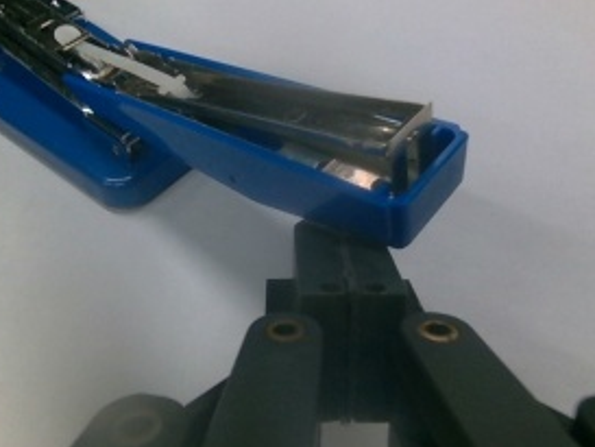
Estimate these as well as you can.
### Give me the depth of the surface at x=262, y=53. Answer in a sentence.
The camera is separated from the surface at x=262, y=53 by 19.3 cm.

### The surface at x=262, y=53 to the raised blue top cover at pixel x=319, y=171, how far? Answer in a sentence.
The Euclidean distance from the surface at x=262, y=53 to the raised blue top cover at pixel x=319, y=171 measures 12.9 cm.

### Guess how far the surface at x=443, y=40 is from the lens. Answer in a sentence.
The depth of the surface at x=443, y=40 is 19.7 cm.

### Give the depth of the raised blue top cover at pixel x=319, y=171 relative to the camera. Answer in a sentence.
The camera sees the raised blue top cover at pixel x=319, y=171 at a depth of 8.0 cm.

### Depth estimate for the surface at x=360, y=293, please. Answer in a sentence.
Seen from the camera, the surface at x=360, y=293 lies at a depth of 7.4 cm.

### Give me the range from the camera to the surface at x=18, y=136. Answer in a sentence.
In camera coordinates, the surface at x=18, y=136 has a depth of 15.9 cm.

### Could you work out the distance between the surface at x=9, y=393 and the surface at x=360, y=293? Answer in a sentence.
The distance of the surface at x=9, y=393 from the surface at x=360, y=293 is about 9.3 cm.

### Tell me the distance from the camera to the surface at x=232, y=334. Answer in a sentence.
The surface at x=232, y=334 has a depth from the camera of 12.1 cm.

